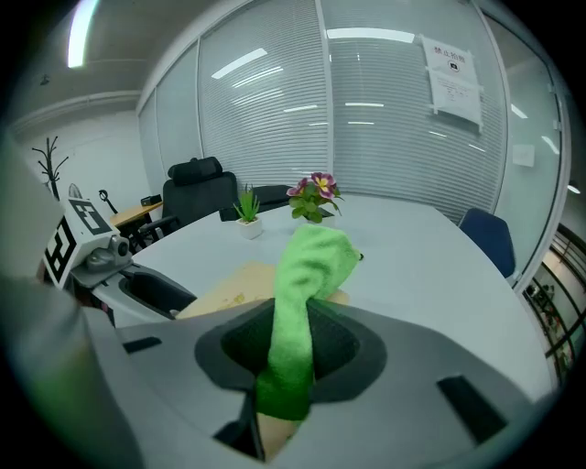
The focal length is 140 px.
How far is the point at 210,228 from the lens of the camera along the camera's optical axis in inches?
16.60

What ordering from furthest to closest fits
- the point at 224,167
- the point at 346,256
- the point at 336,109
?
the point at 224,167 → the point at 336,109 → the point at 346,256

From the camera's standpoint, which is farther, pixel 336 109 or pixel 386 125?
pixel 336 109

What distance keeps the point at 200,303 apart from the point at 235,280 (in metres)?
0.051

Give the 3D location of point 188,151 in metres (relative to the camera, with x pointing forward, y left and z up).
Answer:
(1.064, 1.041, 0.808)

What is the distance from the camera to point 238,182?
1002 mm

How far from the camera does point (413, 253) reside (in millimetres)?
249

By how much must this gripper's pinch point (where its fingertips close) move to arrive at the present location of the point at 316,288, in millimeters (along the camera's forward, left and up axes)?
(2, -26, 7)

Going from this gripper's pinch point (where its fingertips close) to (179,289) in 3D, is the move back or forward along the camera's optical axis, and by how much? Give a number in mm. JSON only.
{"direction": "forward", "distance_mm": 41}

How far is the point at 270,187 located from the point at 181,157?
51.84 inches

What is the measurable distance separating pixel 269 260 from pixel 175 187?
1020 mm

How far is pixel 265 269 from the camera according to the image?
183mm

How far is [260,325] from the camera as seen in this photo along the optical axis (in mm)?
81

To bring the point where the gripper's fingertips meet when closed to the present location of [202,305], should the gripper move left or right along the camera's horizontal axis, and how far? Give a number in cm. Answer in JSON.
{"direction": "left", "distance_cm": 9.7}

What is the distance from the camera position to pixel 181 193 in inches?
31.98

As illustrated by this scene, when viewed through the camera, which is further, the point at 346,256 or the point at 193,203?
the point at 193,203

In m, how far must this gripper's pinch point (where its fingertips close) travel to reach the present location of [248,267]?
0.099

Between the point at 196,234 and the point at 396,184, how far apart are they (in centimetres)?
91.8

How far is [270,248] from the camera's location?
307 mm

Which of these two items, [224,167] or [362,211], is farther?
[224,167]

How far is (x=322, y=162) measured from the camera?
2.339 ft

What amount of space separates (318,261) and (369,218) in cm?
39.9

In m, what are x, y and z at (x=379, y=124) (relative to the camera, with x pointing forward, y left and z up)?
(0.510, -0.427, 0.536)

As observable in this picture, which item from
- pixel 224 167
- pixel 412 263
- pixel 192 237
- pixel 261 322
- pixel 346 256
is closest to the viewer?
pixel 261 322

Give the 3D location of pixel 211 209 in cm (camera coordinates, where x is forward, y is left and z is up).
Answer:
(91.2, 58.5, 16.9)

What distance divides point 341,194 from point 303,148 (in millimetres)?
337

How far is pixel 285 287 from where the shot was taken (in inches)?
3.96
